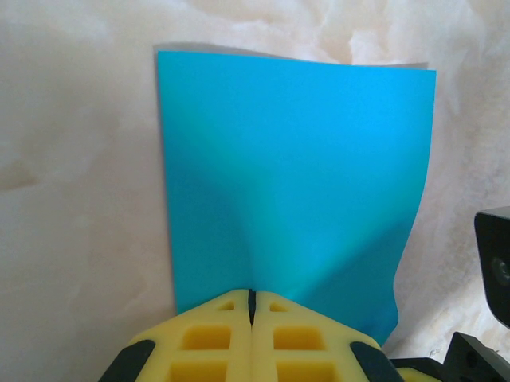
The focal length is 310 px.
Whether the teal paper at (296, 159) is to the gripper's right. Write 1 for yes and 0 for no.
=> 1
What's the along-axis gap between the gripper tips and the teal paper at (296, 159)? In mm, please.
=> 18 millimeters
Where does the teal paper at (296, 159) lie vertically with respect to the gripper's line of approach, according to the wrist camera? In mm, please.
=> up: 41 millimeters
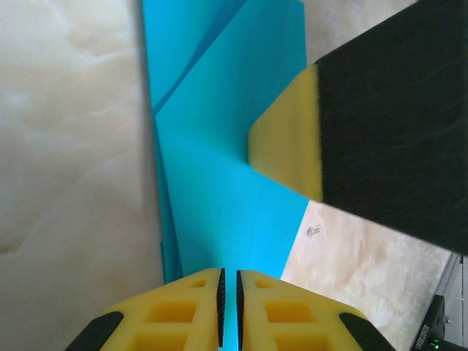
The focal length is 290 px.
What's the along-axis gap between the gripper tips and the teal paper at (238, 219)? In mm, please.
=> 31 millimeters
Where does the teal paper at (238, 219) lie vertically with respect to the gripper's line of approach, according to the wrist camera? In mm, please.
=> up: 4 millimeters
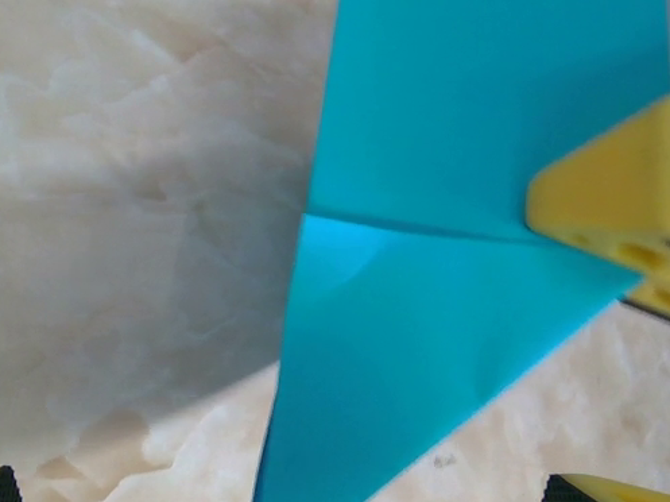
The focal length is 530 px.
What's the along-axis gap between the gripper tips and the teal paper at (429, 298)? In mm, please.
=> 56 millimeters
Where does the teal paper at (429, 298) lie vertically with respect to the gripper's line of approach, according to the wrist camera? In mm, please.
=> up: 13 millimeters
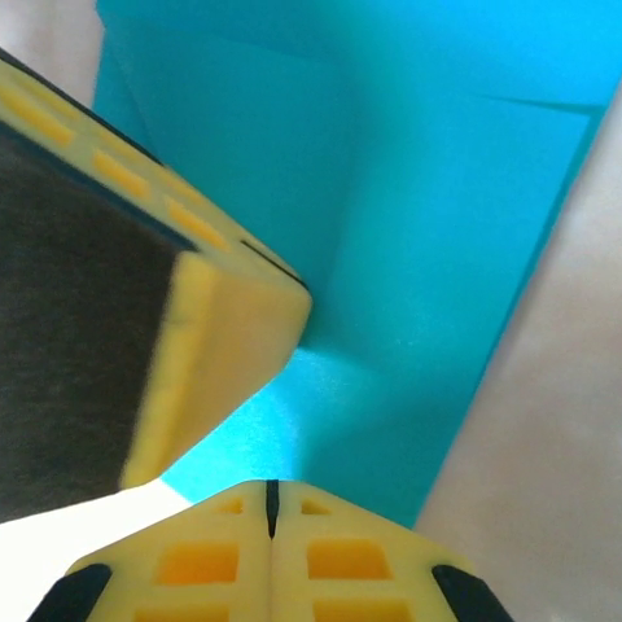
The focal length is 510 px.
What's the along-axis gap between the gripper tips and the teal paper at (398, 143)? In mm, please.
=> 17 millimeters
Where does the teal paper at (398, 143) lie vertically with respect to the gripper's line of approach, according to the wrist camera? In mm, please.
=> up: 62 millimeters
